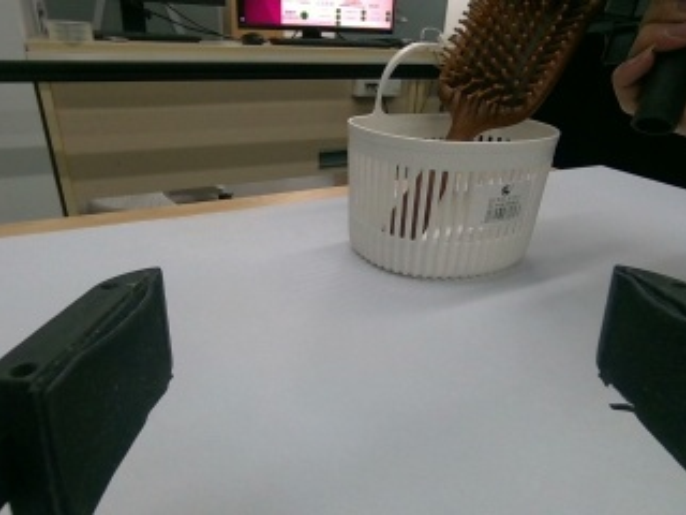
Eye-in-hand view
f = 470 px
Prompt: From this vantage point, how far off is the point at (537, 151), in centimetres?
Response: about 31.4 cm

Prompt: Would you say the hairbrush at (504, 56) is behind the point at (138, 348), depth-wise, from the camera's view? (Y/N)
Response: Y

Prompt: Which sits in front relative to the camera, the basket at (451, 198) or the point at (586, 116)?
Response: the basket at (451, 198)

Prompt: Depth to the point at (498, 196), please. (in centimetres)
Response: about 31.5 cm

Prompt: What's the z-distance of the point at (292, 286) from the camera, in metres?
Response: about 0.327 m

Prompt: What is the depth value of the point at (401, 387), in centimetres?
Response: about 23.7 cm

